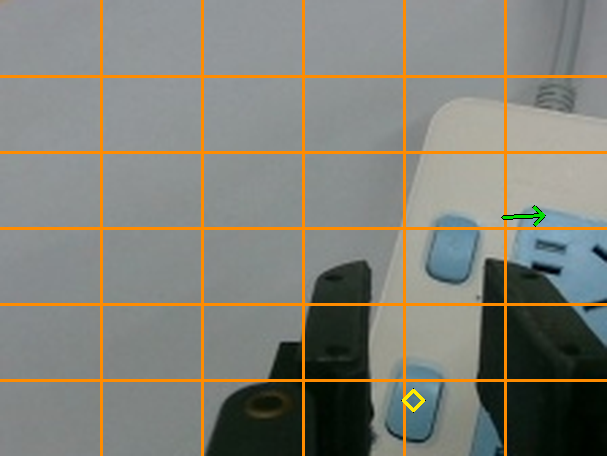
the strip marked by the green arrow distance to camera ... 0.161m
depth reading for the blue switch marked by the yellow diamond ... 0.146m
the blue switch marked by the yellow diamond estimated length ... 0.018m
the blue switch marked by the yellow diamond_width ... 0.012m
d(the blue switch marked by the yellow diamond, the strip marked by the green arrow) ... 0.061m
